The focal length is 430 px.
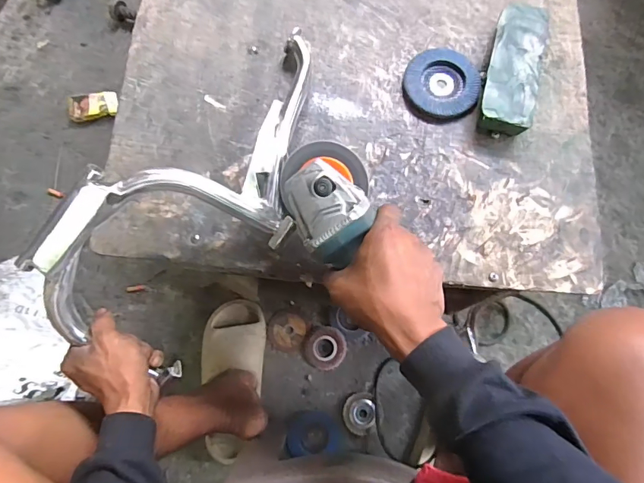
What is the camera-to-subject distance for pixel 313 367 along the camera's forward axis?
0.890 meters

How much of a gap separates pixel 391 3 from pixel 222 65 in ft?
0.817

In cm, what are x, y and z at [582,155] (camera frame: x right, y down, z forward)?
(33.2, -11.0, 52.6)

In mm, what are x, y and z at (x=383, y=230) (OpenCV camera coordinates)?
(55, -10, 378)

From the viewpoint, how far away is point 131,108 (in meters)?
0.574

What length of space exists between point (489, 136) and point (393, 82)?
0.142 meters

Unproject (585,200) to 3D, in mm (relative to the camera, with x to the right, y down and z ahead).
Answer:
(326, -50, 510)

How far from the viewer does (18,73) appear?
1.155m

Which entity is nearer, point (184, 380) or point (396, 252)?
point (396, 252)

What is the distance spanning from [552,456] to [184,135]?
0.515 metres

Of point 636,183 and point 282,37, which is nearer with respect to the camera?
point 282,37

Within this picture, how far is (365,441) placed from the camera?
840 mm

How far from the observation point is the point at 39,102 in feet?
3.688

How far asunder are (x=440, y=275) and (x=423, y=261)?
2.5 cm

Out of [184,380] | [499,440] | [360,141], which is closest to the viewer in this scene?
[499,440]

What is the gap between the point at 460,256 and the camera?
0.494 meters

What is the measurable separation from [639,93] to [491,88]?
0.830 m

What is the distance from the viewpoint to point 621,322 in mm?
328

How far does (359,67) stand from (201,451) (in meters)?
0.773

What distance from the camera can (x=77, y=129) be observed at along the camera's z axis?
1071 mm

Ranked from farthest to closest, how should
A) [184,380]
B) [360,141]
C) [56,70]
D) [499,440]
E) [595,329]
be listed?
[56,70] > [184,380] > [360,141] > [595,329] > [499,440]

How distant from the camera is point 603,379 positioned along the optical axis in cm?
31.6

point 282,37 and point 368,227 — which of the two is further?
point 282,37
